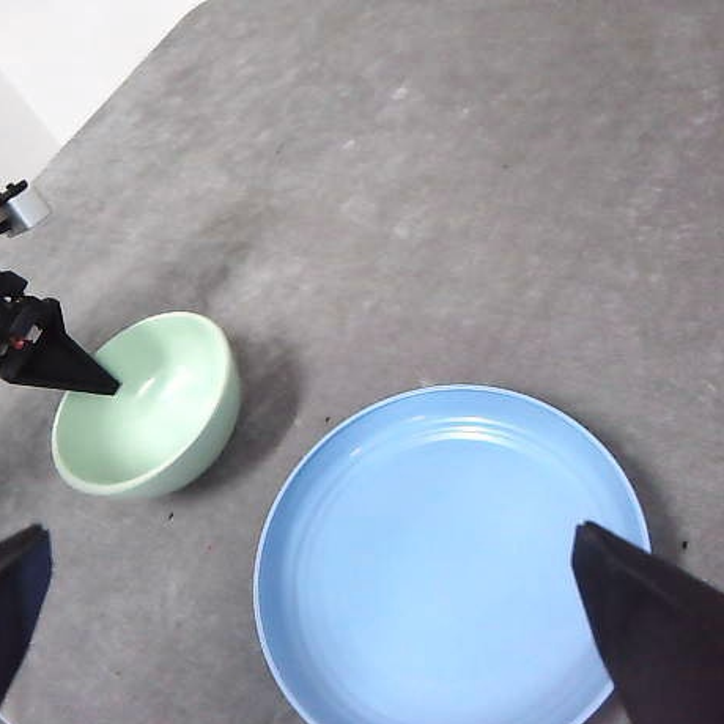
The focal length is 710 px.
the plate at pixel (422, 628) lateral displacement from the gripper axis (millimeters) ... right 55
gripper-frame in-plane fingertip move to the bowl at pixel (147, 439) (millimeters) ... left 116, then down 151
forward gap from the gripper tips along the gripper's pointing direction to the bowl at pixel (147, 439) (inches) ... 14
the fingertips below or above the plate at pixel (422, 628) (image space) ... above
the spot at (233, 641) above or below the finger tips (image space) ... below
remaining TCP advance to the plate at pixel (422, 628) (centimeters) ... 18
